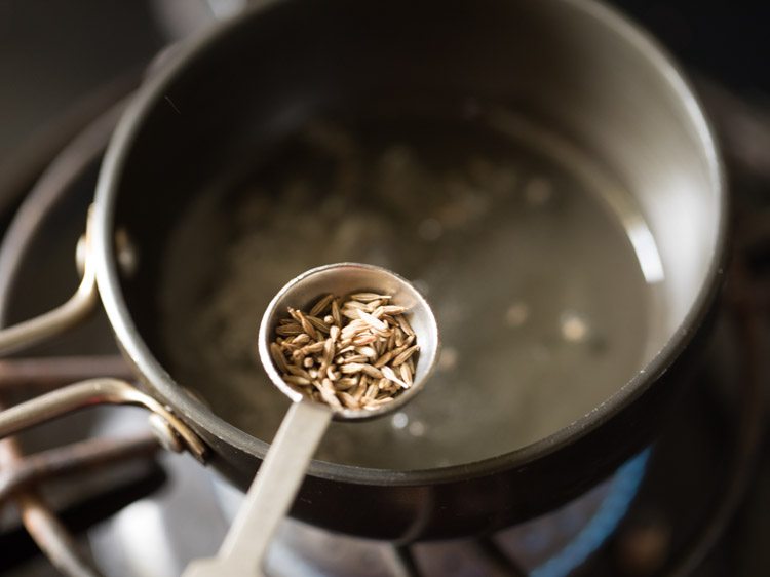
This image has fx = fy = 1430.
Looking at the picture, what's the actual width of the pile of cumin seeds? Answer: 2.4cm
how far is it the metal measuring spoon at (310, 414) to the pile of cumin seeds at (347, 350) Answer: 2.2cm
